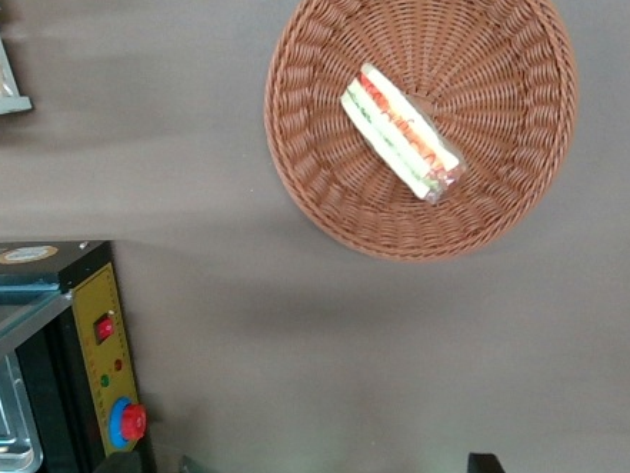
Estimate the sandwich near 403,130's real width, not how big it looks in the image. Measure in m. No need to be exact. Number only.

0.05

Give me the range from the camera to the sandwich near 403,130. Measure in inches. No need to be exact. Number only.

19

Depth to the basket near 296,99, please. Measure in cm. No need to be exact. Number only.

55

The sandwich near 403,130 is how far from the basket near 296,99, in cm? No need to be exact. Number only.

12

